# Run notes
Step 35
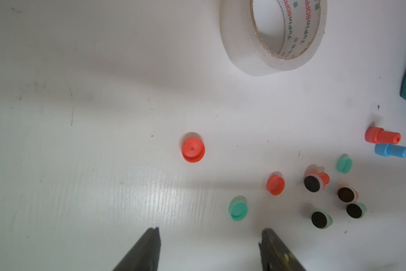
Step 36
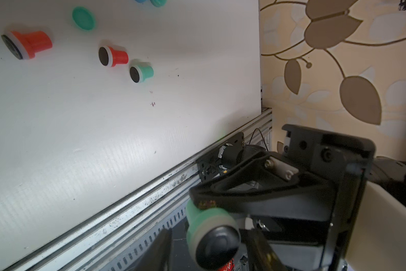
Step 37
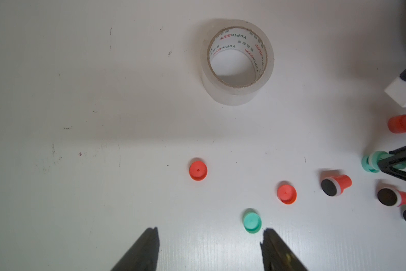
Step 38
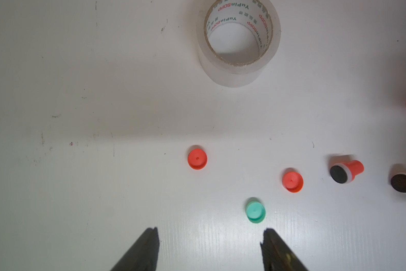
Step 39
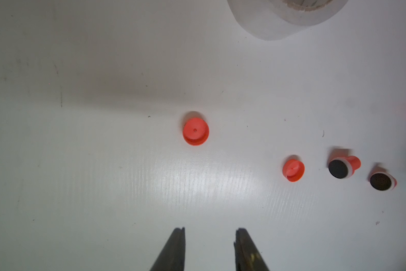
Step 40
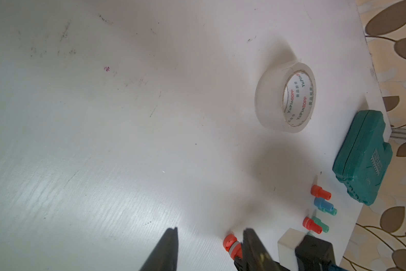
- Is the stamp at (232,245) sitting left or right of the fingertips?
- Right.
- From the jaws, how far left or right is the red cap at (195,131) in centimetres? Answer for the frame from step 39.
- 1.5 cm left.
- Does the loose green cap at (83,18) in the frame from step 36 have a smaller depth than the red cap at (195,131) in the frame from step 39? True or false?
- False.
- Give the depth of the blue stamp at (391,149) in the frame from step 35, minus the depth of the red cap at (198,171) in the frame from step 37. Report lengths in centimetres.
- 4.6 cm.
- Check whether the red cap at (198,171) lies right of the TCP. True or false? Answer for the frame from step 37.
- False.
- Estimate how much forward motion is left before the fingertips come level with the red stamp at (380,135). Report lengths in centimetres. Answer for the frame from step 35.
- 19.3 cm.
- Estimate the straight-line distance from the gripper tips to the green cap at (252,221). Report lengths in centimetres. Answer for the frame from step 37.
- 17.4 cm.
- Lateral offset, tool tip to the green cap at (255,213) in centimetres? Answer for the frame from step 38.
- 6.1 cm right.
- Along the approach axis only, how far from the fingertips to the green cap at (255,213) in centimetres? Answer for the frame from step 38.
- 10.5 cm.
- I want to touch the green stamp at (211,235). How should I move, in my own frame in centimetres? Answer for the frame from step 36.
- 0.0 cm right, 0.8 cm up, 0.4 cm back.
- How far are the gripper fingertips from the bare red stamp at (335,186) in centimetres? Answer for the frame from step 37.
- 22.2 cm.
